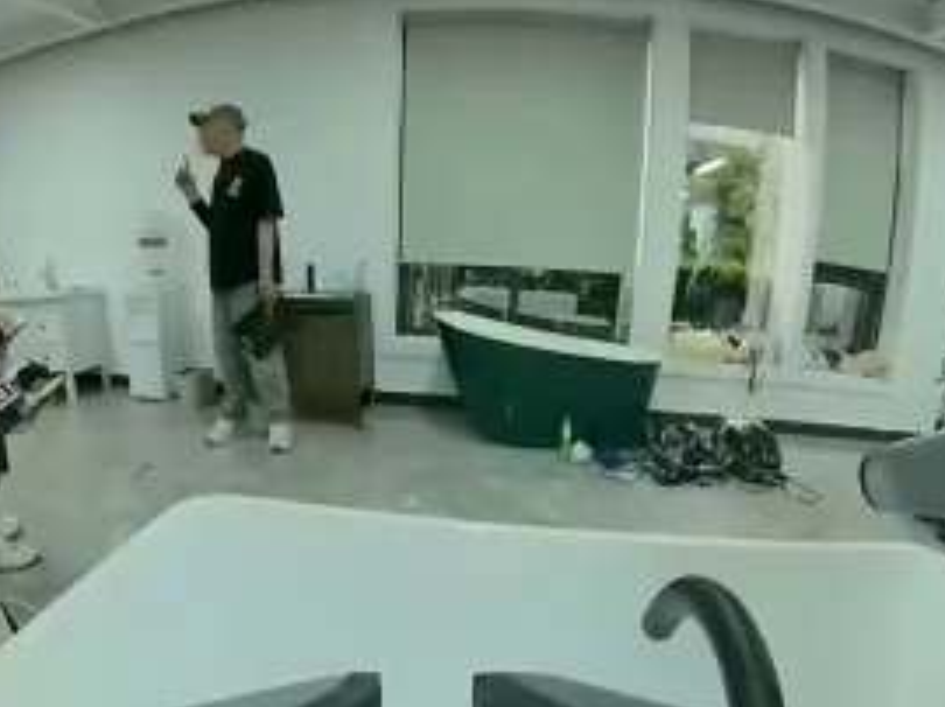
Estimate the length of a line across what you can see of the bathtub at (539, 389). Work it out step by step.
Real size ≈ 102.3 cm
Edges: (453, 372), (645, 410)
Size in pixels = √((645 - 453)² + (410 - 372)²) = 196 px
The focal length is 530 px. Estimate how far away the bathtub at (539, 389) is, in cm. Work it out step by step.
Distance from the camera = focal length · real size / size in pixels = 530 · 102.3 / 196 = 276.6 cm
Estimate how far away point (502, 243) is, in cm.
318.2
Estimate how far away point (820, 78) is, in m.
2.485
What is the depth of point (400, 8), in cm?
270.9
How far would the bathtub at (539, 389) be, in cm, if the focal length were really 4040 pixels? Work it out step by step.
Distance from the camera = focal length · real size / size in pixels = 4040 · 102.3 / 196 = 2108.6 cm
